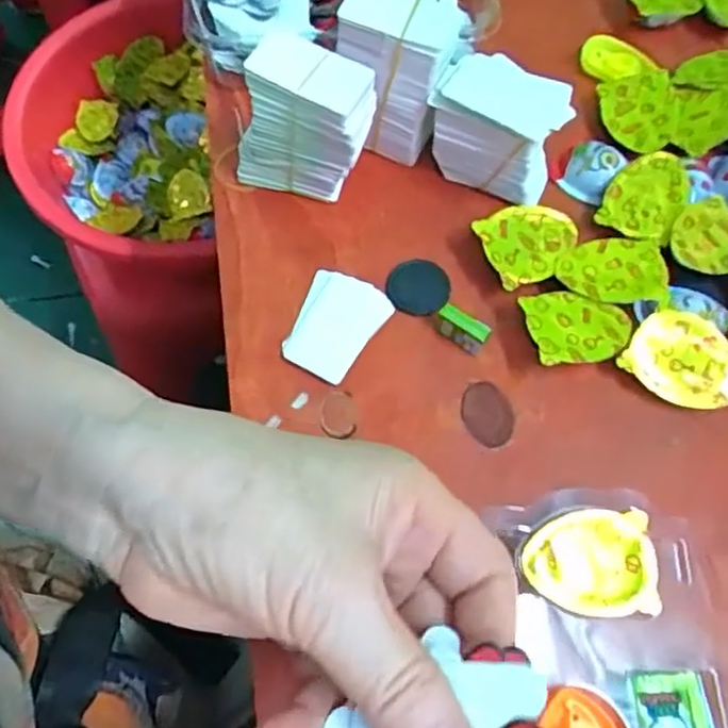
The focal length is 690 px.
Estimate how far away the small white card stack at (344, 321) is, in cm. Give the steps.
Endpoints: (362, 280), (310, 374)
Actual span ≈ 5.1 cm
Span in the image = √((362 - 310)² + (374 - 280)²) = 107 px
Depth = focal length × actual span / span in the image = 690 × 5.1 / 107 = 32.9 cm
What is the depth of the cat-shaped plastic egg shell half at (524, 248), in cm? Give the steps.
Endpoints: (488, 263), (571, 219)
Actual span ≈ 4.6 cm
Span in the image = √((571 - 488)² + (263 - 219)²) = 94 px
Depth = focal length × actual span / span in the image = 690 × 4.6 / 94 = 33.8 cm
